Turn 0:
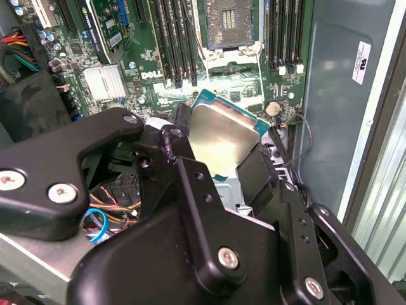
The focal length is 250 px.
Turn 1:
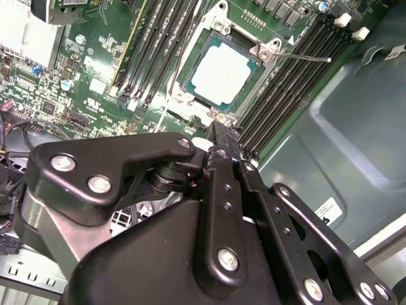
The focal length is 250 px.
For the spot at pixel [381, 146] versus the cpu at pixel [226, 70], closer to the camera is the spot at pixel [381, 146].
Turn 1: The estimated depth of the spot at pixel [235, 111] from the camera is twenty-five centimetres.
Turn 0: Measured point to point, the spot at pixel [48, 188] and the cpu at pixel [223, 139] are ten centimetres apart.
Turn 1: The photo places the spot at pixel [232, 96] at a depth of twenty-three centimetres.
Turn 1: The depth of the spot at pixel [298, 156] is twenty-three centimetres.
